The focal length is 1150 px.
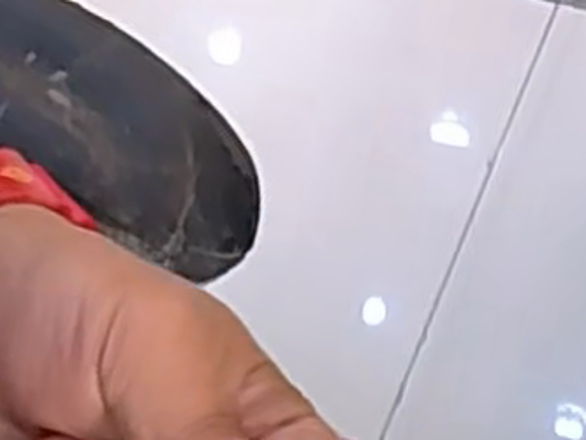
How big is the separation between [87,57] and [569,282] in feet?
2.78

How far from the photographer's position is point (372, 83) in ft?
4.67

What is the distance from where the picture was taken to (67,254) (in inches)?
10.52

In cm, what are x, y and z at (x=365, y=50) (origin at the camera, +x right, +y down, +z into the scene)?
(9.0, -20.7, 142.6)

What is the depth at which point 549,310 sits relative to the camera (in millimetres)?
1165

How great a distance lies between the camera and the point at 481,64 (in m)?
1.35

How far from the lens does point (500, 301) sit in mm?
1190

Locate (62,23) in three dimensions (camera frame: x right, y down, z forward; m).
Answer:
(-0.080, -0.068, 0.423)

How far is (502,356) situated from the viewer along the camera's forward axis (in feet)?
3.79

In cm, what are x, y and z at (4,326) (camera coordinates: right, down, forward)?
(-6.2, 2.4, 26.0)

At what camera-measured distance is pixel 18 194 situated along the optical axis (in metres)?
0.31

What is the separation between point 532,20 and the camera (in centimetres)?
132.9

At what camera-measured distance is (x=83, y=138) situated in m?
0.40
